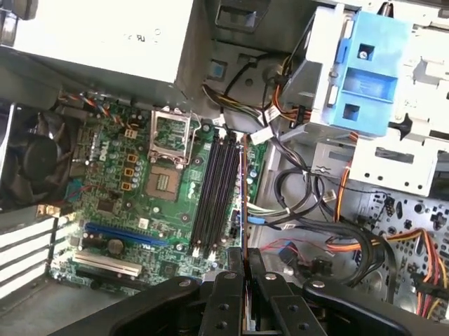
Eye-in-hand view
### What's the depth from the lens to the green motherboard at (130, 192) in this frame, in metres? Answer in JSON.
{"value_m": 0.360}

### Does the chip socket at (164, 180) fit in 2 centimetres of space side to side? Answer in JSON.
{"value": false}

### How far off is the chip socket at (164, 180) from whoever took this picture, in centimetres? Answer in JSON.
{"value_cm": 35.7}

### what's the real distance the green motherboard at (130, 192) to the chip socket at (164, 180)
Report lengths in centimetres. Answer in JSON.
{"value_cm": 4.8}

